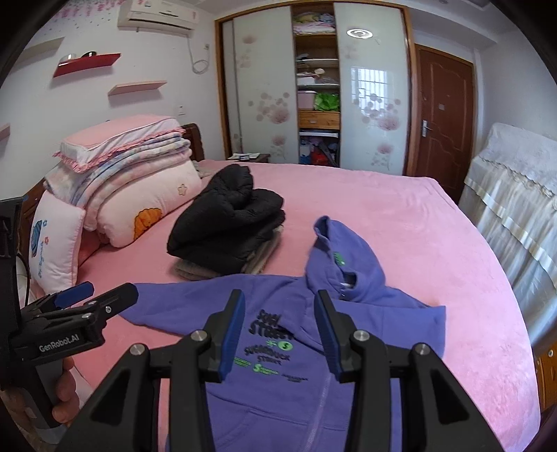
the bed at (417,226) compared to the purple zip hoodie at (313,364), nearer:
the purple zip hoodie
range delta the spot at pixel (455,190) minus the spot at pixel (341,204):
1279 millimeters
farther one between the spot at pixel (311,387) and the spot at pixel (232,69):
the spot at pixel (232,69)
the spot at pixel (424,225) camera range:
771 millimeters
